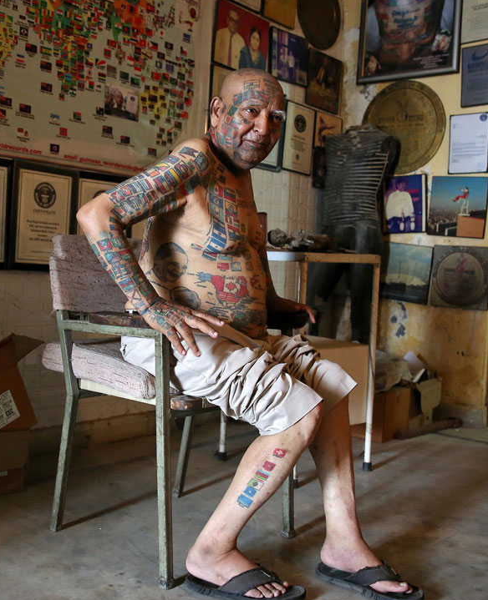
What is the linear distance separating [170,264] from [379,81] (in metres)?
2.93

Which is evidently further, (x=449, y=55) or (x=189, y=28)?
(x=449, y=55)

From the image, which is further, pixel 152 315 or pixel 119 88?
pixel 119 88

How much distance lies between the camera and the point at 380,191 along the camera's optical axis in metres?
4.11

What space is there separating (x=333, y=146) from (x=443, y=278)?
1087 mm

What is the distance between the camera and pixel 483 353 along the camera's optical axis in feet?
12.3

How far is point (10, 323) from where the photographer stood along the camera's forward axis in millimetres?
2658

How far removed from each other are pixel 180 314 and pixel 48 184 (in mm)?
1388

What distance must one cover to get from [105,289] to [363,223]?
222 cm

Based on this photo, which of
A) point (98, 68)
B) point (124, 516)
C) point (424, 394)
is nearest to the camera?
point (124, 516)

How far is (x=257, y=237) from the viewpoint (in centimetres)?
195

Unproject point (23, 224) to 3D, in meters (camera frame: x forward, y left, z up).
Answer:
(2.64, 0.91, 0.31)

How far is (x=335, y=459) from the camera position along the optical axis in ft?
5.85

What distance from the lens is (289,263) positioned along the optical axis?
3916 mm

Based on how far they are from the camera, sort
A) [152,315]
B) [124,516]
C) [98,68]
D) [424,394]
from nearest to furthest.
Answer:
1. [152,315]
2. [124,516]
3. [98,68]
4. [424,394]

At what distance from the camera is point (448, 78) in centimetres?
388

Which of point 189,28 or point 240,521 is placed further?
point 189,28

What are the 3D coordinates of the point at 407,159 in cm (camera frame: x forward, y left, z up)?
(404, -105, 90)

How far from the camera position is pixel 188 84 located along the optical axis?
3217 millimetres

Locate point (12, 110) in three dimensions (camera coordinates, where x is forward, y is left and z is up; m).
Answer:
(2.55, 0.92, 0.76)

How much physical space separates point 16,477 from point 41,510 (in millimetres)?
212

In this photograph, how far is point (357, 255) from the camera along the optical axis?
271 cm

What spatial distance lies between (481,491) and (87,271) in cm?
178
